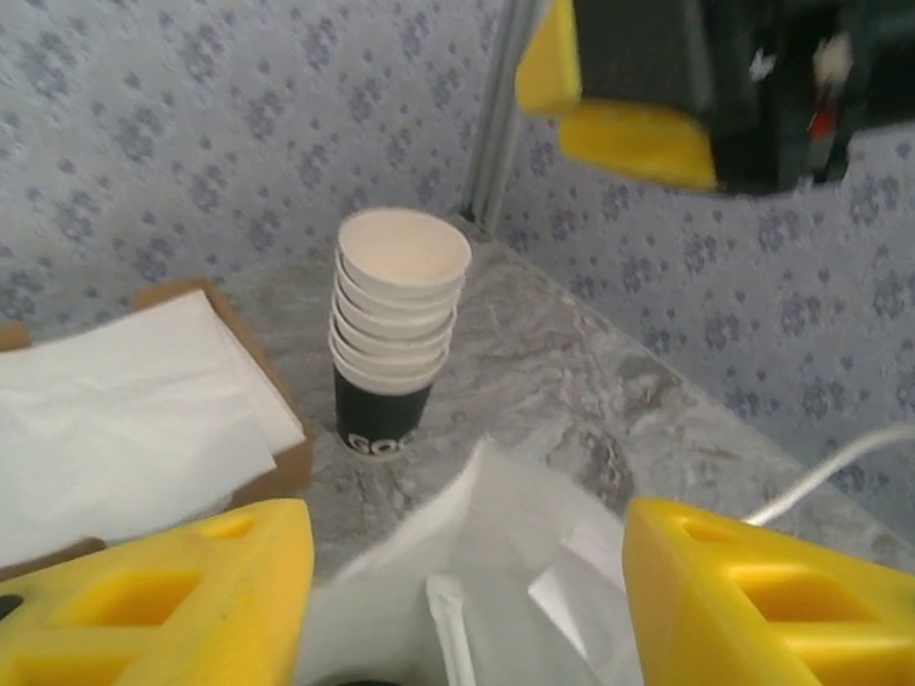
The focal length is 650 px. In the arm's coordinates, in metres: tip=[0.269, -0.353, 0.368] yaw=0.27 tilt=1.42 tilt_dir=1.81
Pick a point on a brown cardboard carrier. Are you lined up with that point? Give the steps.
Brown cardboard carrier: pixel (289, 479)
Spot straight below the gripper: below the image
Offset right in the image ~ -0.068 m
Offset up in the image ~ 0.255 m
Image right, in the arm's axes = (cos(yaw), sin(yaw)) = (cos(0.27), sin(0.27)) = (0.964, 0.267)
Image up, in the arm's axes = (-sin(yaw), cos(yaw)) = (-0.267, 0.964)
Move = offset right * image right + offset up * image up = -0.068 * (0.964, 0.267) + 0.255 * (-0.267, 0.964) = (-0.134, 0.228) m
New position = tip + move = (0.269, -0.353) + (-0.134, 0.228) = (0.135, -0.125) m
Distance to move = sqrt((-0.134)**2 + 0.228**2) = 0.264 m
Lined up (within 0.02 m)? 0.264 >= 0.02, so no
